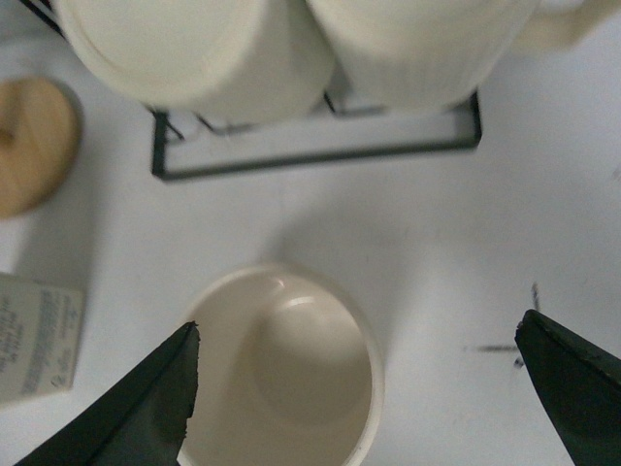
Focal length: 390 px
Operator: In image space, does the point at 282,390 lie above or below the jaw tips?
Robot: below
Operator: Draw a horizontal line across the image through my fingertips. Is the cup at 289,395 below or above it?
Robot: below
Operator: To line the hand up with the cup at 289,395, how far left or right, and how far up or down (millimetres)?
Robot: left: 21 mm and down: 126 mm
